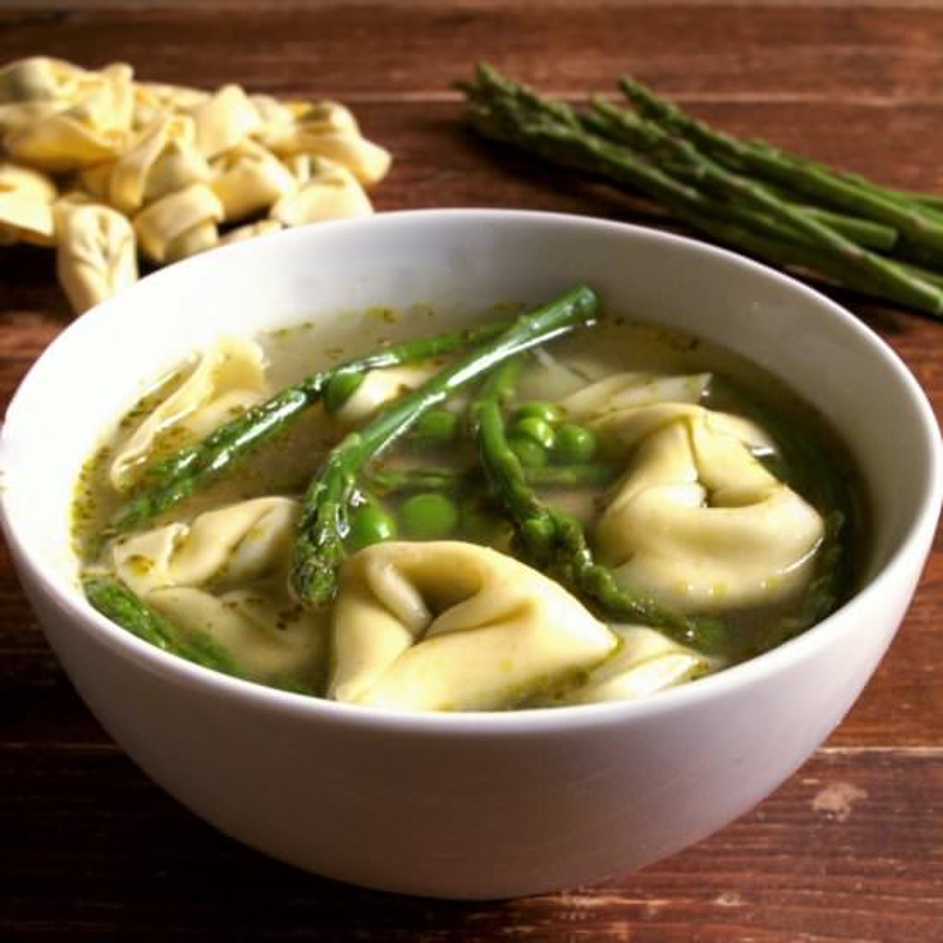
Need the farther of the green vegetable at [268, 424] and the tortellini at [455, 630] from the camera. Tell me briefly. The green vegetable is the more distant one.
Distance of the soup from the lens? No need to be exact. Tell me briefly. 0.39 metres or so.
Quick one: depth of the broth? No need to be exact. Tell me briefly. It's 0.39 metres away.
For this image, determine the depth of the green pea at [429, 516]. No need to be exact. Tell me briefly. 0.39 metres or so.
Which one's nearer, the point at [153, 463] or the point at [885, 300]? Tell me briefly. The point at [153, 463] is the nearer one.
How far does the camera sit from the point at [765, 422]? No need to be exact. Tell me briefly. I'd estimate 0.41 metres.
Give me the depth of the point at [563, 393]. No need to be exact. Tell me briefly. Close to 0.42 metres.
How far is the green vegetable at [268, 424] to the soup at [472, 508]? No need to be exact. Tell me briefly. Roughly 0.04 metres.
